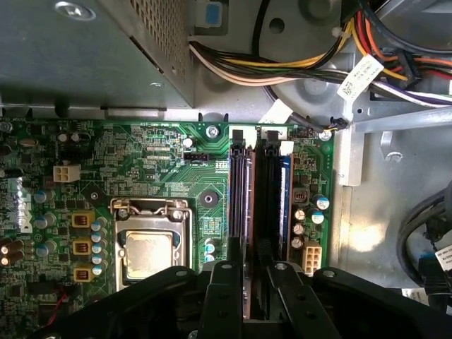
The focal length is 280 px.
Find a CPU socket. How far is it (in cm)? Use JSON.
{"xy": [152, 227], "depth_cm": 18.0}
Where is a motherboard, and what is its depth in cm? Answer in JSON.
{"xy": [111, 203], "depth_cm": 17.9}
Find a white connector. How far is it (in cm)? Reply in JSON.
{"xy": [68, 173], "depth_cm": 16.9}
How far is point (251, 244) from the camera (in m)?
0.16
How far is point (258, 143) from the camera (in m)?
0.16
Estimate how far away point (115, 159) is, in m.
0.18
